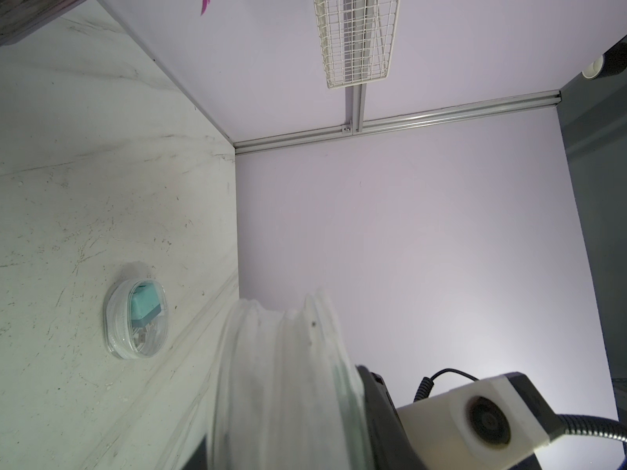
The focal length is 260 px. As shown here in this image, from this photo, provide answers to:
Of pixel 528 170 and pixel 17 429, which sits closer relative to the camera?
pixel 17 429

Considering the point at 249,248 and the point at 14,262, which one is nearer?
the point at 14,262

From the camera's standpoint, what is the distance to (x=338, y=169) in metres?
0.836

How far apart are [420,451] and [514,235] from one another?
77.2cm

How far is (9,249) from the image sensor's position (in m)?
0.246

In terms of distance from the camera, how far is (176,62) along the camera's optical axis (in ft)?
1.727

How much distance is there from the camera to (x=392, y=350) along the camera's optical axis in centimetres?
76.3

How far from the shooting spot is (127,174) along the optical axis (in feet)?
1.300

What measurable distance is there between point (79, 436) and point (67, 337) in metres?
0.108

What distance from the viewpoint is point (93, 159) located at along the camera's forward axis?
342mm

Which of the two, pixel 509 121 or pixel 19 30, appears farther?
pixel 509 121

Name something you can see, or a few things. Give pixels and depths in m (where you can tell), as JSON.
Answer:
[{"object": "case", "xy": [283, 387]}, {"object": "teal-blue adapter", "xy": [143, 311], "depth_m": 0.364}]

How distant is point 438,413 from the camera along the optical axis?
0.162 metres

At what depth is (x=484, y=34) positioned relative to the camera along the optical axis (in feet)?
1.745

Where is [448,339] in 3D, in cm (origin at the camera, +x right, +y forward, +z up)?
(37.4, 74.5, -27.1)

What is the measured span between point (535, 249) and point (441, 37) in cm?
57.2

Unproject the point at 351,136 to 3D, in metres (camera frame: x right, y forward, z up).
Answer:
(0.118, 0.837, 0.292)

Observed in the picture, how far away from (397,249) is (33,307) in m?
0.748
